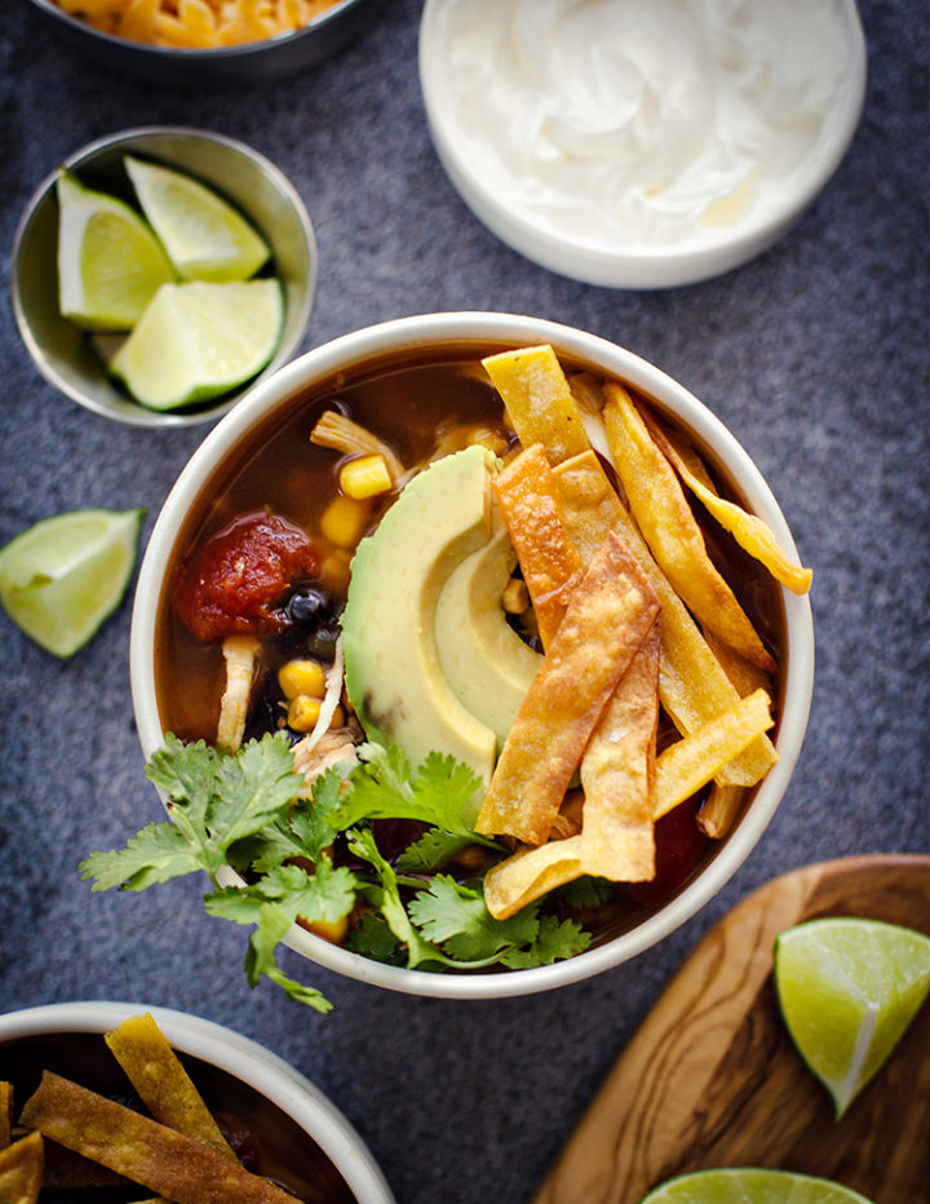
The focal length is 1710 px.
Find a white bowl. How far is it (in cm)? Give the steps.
Location: (601, 364)
Edge pixels: (322, 349), (689, 917)
Size in pixels = sqrt((689 - 322)^2 + (917 - 349)^2) = 676 px
Real size: about 14.1 cm
Depth = focal length * real size / size in pixels = 1710 * 14.1 / 676 = 35.7 cm
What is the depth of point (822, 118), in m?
0.424
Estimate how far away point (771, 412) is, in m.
0.446
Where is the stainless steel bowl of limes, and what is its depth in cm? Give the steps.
Location: (172, 277)
Edge pixels: (30, 349), (299, 199)
Size in pixels = sqrt((299 - 30)^2 + (349 - 199)^2) = 308 px
Real size: about 7.7 cm
Depth = focal length * real size / size in pixels = 1710 * 7.7 / 308 = 42.8 cm
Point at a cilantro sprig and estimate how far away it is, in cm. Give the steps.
Location: (317, 876)
Edge pixels: (92, 853), (588, 934)
Size in pixels = sqrt((588 - 92)^2 + (934 - 853)^2) = 503 px
Real size: about 10.3 cm
Depth = focal length * real size / size in pixels = 1710 * 10.3 / 503 = 35.0 cm
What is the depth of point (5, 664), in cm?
44.5
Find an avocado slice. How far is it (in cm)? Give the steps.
Location: (410, 609)
Edge pixels: (407, 756), (435, 461)
Size in pixels = sqrt((435 - 407)^2 + (756 - 461)^2) = 296 px
Real size: about 6.0 cm
Depth = focal length * real size / size in pixels = 1710 * 6.0 / 296 = 34.7 cm
